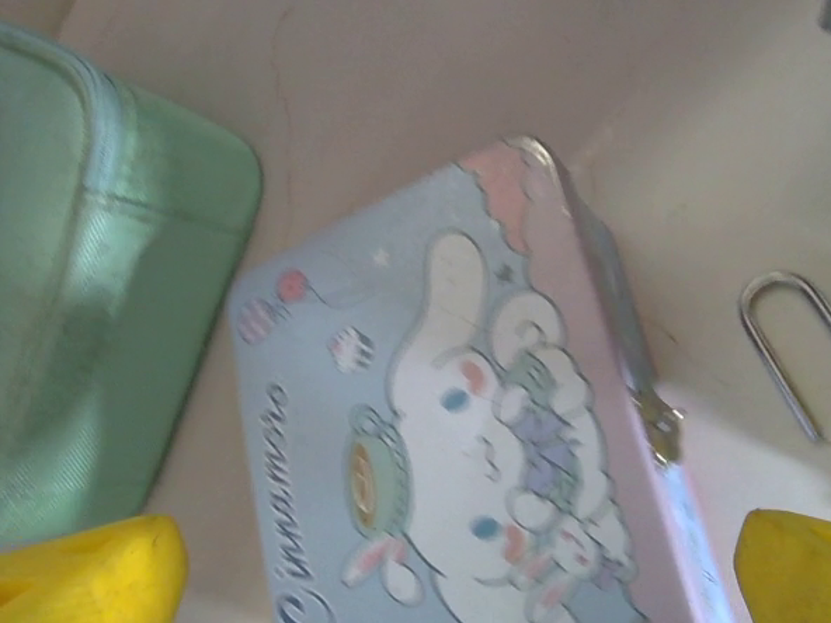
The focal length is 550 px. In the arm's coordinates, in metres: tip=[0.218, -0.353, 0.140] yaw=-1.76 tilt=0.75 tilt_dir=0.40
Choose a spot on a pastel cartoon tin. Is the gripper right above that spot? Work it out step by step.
Pastel cartoon tin: pixel (463, 451)
Going straight down, the gripper lands at: (548, 503)
Gap right in the image ≈ -0.024 m
Gap up in the image ≈ 0.012 m
Image right, in the arm's axes = (cos(yaw), sin(yaw)) = (cos(-1.76), sin(-1.76)) = (-0.188, -0.982)
Image up, in the arm's axes = (-sin(yaw), cos(yaw)) = (0.982, -0.188)
Move = gap right × image right + gap up × image up = -0.024 × (-0.188, -0.982) + 0.012 × (0.982, -0.188) = (0.016, 0.021) m
New position = tip + move = (0.218, -0.353) + (0.016, 0.021) = (0.234, -0.332) m
Length of the move = √(0.016² + 0.021²) = 0.026 m
Lined up (within 0.02 m)? 0.026 ≥ 0.02, so no
